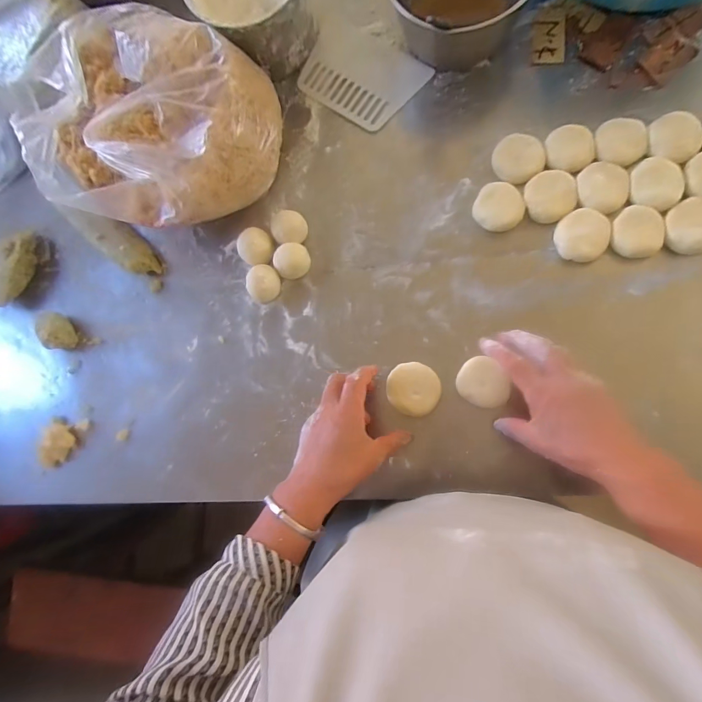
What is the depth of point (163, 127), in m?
0.40
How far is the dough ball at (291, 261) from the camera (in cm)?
50.0
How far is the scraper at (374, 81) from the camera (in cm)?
52.5
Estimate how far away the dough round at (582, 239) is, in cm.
45.4
